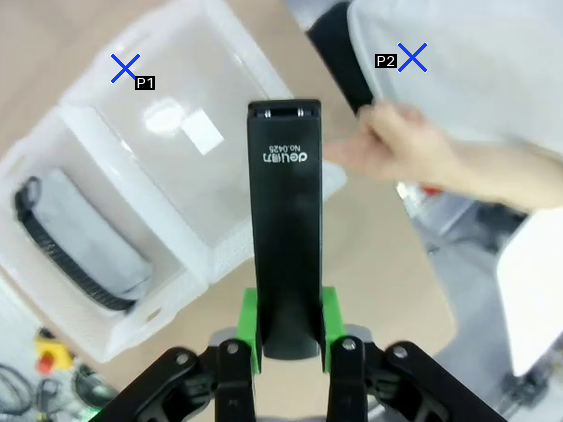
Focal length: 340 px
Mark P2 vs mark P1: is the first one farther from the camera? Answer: yes
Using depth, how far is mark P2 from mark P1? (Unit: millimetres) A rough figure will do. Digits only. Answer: 393
